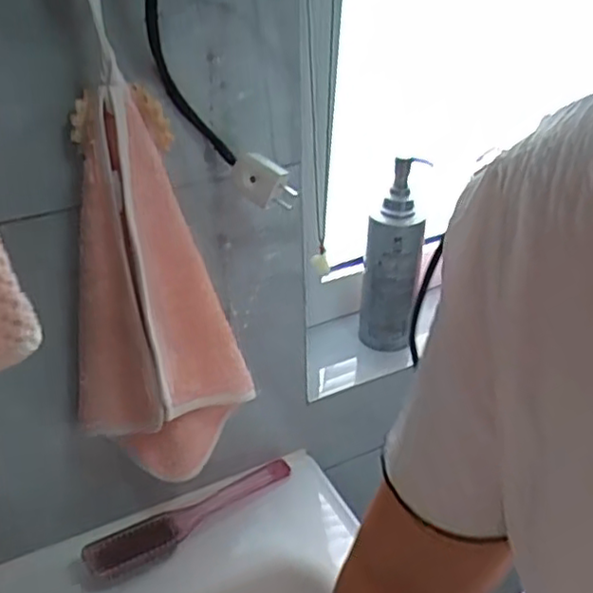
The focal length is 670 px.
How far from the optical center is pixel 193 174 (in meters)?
0.565

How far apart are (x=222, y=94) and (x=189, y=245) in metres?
0.128

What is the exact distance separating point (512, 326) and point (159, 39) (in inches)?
13.79

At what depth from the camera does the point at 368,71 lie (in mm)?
890

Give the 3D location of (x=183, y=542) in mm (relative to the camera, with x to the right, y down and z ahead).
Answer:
(-116, 252, 684)

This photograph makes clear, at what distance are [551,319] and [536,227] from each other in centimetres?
3.8

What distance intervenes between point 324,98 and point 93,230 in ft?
0.818

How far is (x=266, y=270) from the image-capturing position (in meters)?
0.633

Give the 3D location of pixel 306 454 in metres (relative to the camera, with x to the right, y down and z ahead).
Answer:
(0.012, 0.188, 0.795)

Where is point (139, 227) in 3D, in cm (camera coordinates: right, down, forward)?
(-11.8, -5.2, 50.5)

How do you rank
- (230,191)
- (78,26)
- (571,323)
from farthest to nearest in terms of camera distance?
(230,191)
(78,26)
(571,323)

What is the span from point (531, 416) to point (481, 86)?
818 mm

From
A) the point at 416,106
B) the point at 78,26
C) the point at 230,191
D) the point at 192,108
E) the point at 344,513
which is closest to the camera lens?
the point at 78,26

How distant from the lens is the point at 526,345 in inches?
10.99

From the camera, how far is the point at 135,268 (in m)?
0.515

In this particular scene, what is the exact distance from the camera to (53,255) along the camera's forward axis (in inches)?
22.58

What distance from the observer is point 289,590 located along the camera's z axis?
70.2 cm

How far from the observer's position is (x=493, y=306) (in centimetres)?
29.1

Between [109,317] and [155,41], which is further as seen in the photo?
[109,317]

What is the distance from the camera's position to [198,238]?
0.593 meters

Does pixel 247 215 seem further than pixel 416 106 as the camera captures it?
No

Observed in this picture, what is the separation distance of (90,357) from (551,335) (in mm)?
407
